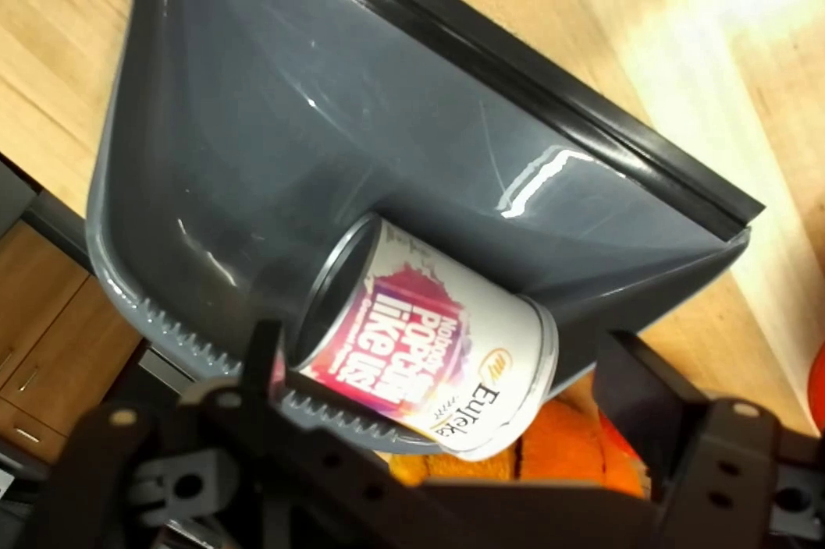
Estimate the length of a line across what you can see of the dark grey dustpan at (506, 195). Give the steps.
Real size ~ 25.1 cm
Edges: (93, 180), (760, 205)
Apparent size = sqrt((760 - 93)**2 + (205 - 180)**2) = 667 px
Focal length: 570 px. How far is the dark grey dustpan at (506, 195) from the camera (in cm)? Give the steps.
Depth = focal length * real size / apparent size = 570 * 25.1 / 667 = 21.4 cm
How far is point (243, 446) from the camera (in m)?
0.099
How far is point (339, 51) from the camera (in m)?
0.213
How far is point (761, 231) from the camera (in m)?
0.219
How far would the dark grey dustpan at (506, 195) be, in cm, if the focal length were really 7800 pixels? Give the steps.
Depth = focal length * real size / apparent size = 7800 * 25.1 / 667 = 293.5 cm
